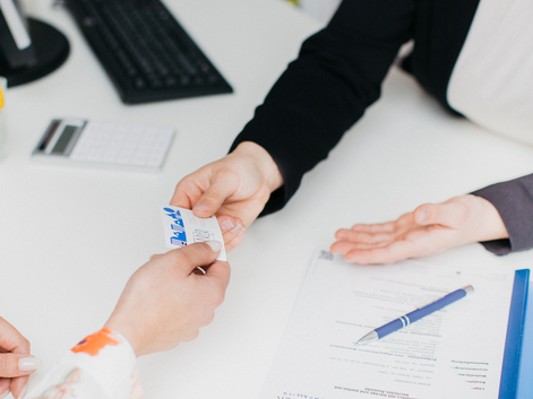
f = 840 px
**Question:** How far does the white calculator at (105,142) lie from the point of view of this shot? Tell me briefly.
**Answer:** Approximately 104.1 cm.

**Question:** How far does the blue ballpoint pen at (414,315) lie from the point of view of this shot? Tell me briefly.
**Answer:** Approximately 82.3 cm.

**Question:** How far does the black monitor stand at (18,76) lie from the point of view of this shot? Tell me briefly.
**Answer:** Approximately 115.1 cm.

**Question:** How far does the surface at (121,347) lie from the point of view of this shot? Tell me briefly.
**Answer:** Approximately 71.2 cm.

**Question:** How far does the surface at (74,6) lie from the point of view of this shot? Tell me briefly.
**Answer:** Approximately 131.0 cm.

